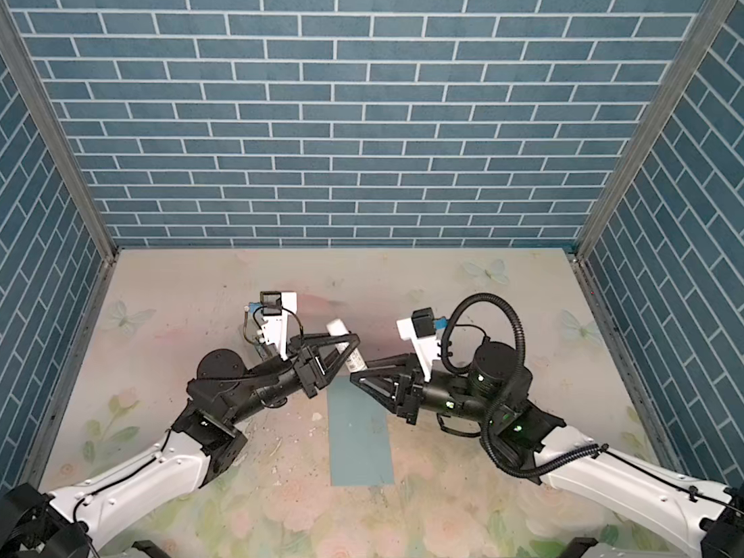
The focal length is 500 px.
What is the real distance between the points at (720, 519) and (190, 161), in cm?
103.4
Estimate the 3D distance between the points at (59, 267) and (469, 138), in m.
0.908
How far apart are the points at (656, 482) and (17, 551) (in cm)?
62.1
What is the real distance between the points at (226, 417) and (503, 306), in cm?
35.2
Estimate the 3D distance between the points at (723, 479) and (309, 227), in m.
0.942
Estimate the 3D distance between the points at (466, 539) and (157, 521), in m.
0.516
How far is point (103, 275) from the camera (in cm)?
125.1
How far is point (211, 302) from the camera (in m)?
1.137
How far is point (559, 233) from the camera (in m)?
1.257
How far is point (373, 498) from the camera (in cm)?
85.6
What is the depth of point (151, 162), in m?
1.084
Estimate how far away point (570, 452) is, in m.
0.563
